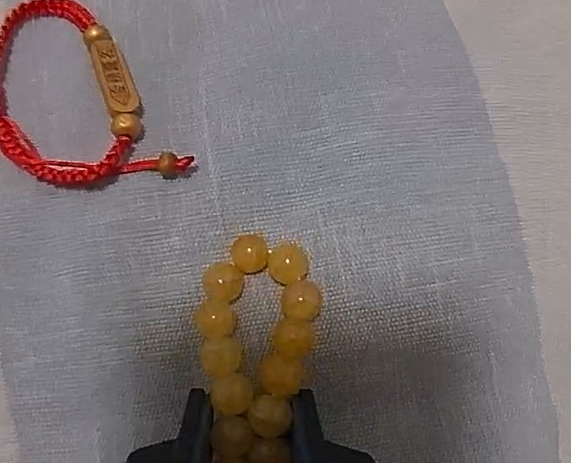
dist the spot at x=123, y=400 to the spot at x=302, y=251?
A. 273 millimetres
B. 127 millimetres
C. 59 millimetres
C
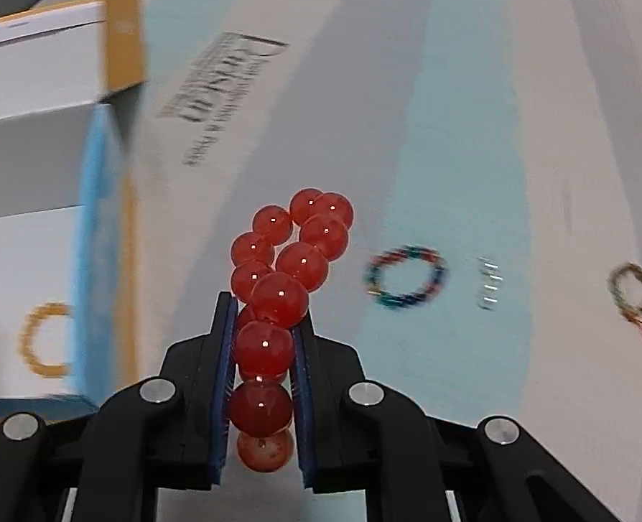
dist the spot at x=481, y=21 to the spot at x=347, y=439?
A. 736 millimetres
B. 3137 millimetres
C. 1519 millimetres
A
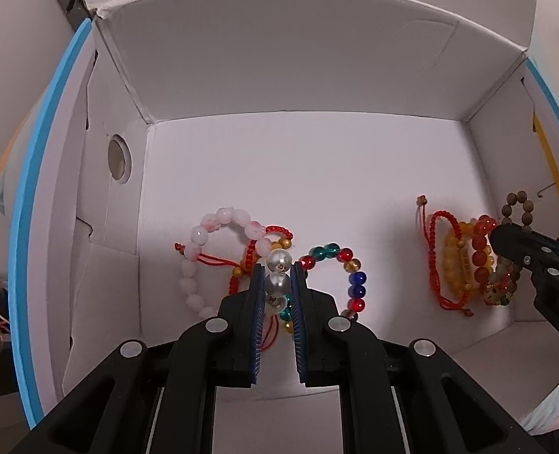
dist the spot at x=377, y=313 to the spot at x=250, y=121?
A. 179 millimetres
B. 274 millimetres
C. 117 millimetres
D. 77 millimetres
A
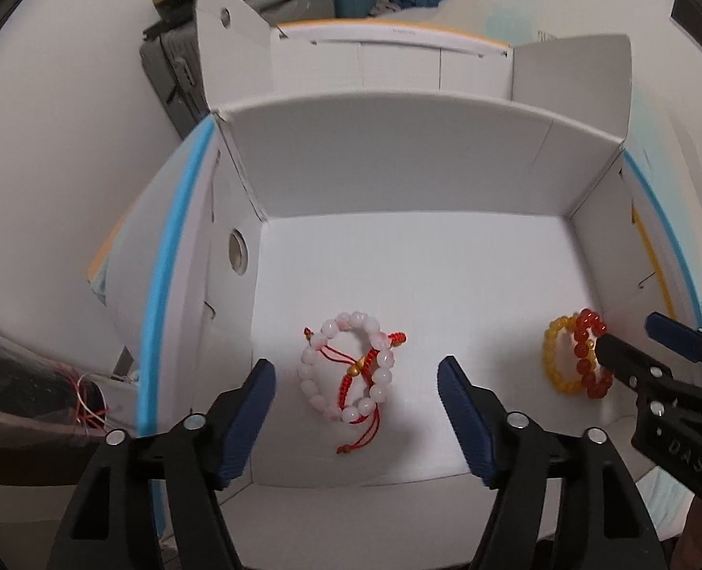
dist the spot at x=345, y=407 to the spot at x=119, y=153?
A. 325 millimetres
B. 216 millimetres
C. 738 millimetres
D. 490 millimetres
C
